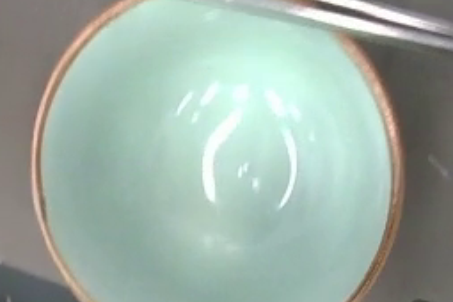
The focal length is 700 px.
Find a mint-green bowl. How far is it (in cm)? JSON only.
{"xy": [221, 160], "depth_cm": 25.5}
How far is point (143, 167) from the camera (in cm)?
25.3
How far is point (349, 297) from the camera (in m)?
0.204
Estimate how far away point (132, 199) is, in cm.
25.1
